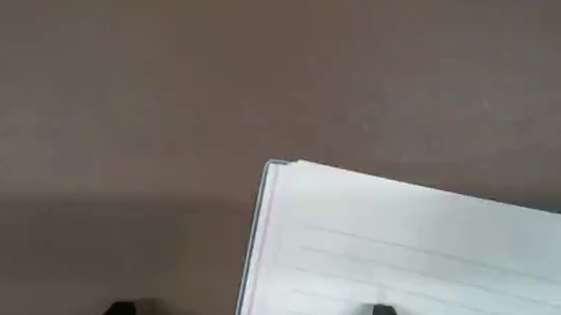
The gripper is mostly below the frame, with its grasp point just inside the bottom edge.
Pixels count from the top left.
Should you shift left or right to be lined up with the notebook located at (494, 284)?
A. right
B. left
A
